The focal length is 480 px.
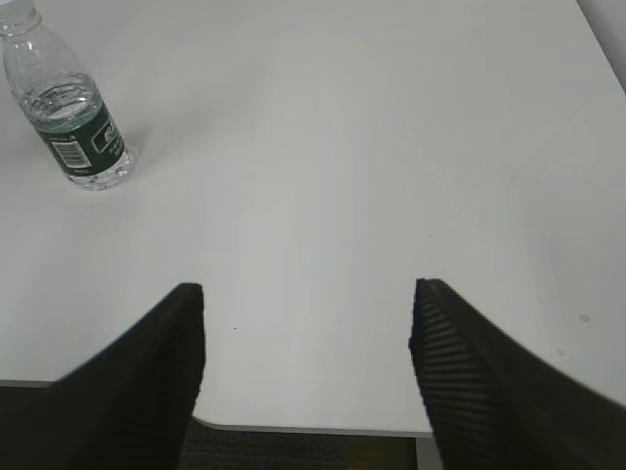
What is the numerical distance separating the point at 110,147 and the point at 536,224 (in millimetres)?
379

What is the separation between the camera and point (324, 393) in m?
0.337

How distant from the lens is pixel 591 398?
2.81 inches

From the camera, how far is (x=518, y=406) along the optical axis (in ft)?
0.225

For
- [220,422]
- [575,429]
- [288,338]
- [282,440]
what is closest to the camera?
[575,429]

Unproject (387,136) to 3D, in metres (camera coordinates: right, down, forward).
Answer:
(0.073, -0.081, 0.485)

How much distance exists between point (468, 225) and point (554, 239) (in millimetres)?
71

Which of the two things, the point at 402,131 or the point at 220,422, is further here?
the point at 402,131

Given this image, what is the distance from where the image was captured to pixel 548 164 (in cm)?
45.9

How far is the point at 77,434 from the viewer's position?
2.47 inches

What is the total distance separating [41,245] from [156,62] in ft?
0.838

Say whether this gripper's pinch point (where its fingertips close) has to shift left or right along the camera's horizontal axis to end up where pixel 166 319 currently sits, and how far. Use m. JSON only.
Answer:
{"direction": "left", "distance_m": 0.029}

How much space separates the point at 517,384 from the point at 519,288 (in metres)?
0.337

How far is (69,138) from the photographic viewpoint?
0.397 metres

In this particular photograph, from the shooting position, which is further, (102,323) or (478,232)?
(478,232)

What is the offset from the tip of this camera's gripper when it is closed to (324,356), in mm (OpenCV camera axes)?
(8, 77, 231)

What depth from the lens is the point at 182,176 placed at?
0.457 m

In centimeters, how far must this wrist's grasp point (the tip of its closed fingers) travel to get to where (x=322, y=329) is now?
25.1

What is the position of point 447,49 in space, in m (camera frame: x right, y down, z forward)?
(0.155, -0.197, 0.567)

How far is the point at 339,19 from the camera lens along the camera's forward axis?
60.6cm

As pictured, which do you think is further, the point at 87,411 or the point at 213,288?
the point at 213,288

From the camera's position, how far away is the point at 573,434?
0.200 feet

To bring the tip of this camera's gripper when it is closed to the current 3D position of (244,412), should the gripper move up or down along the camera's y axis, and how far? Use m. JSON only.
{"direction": "down", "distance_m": 0.108}

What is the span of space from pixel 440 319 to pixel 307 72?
0.485 metres

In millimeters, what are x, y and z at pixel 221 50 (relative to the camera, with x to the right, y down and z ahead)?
(-111, -197, 571)

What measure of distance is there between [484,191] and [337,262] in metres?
0.156

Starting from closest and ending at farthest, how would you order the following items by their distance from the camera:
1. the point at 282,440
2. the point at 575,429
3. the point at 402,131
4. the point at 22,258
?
the point at 575,429, the point at 22,258, the point at 402,131, the point at 282,440
